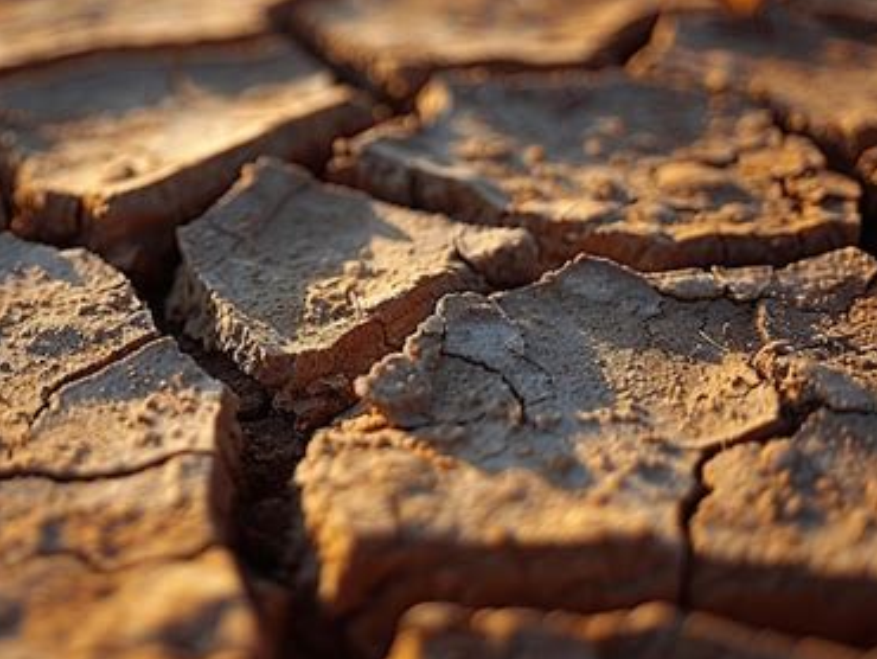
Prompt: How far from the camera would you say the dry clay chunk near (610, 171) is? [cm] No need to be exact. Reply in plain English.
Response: The camera is 40cm from the dry clay chunk near (610, 171).

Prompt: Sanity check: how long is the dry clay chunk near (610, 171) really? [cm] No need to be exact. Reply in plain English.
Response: Estimated 12cm.

